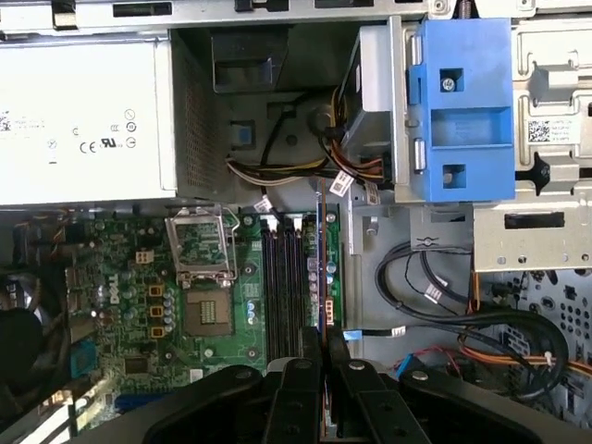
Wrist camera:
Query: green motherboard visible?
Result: yep
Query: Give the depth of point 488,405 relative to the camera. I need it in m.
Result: 0.089
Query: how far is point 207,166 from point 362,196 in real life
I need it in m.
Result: 0.143
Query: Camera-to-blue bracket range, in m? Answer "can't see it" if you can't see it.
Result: 0.166
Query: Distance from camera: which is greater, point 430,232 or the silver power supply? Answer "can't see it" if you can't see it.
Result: point 430,232
